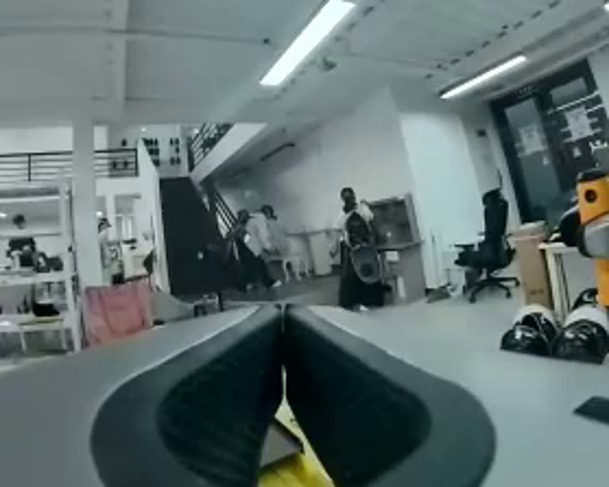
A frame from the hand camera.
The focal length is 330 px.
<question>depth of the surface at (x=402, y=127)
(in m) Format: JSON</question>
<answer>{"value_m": 4.03}</answer>
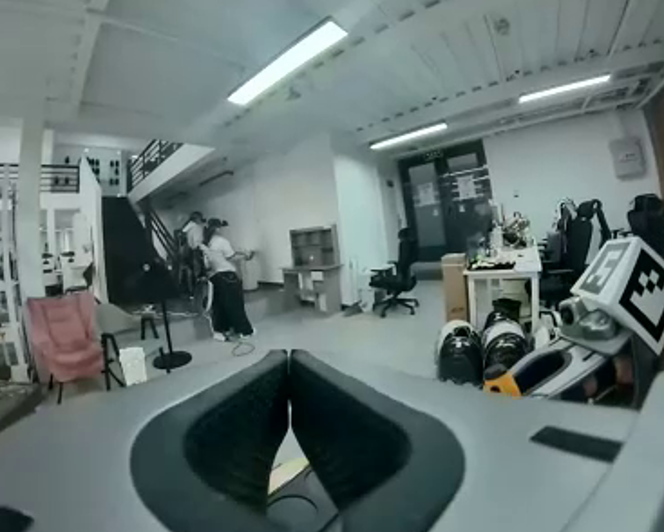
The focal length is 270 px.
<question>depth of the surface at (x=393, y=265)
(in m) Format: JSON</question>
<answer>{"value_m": 4.27}</answer>
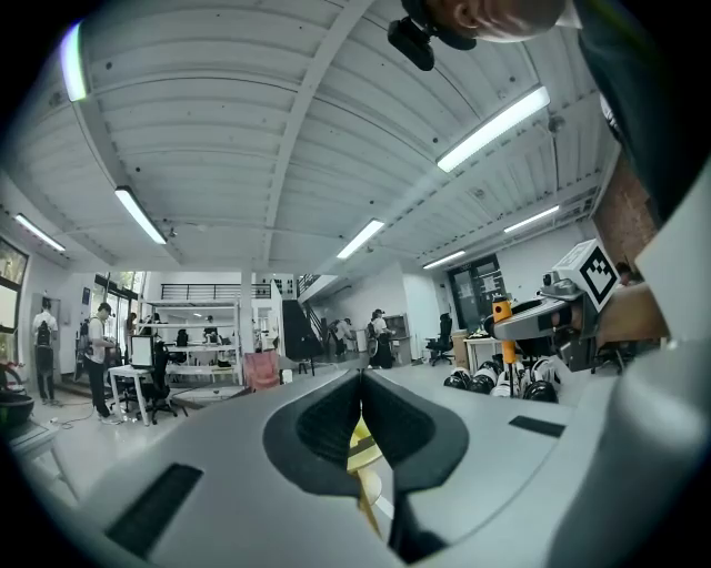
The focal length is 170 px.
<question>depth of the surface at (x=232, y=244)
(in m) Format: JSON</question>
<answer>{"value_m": 2.73}</answer>
